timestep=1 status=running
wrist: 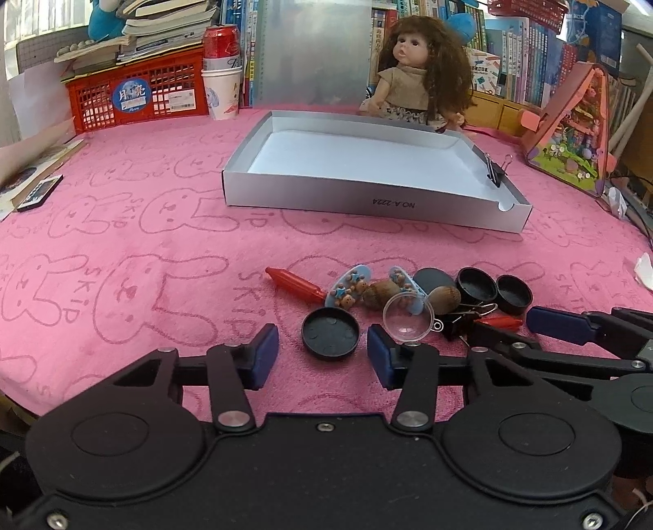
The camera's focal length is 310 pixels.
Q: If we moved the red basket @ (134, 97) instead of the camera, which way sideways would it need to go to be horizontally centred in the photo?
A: Right.
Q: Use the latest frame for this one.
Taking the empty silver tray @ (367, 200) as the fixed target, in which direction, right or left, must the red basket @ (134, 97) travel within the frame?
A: Right.
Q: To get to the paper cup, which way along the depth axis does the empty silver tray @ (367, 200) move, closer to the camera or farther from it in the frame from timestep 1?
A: Farther.
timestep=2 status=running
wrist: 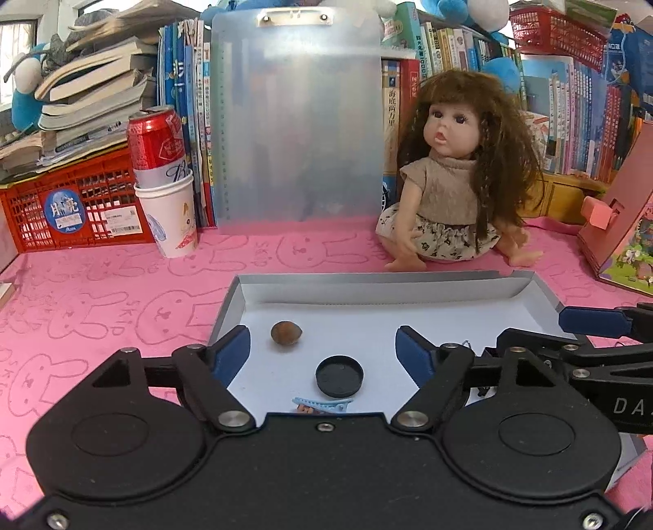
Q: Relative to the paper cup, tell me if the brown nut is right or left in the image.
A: Right.
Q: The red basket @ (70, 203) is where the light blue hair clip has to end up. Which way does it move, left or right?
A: Left.
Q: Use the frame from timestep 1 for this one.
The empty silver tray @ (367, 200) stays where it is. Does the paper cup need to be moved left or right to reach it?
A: Right.
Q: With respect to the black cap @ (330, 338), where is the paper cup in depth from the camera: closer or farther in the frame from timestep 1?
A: Farther.
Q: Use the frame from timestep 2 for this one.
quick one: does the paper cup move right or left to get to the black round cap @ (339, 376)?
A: Right.
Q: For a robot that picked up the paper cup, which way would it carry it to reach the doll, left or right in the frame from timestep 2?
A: Right.
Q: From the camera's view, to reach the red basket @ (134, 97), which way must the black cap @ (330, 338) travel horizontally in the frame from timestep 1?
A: Left.
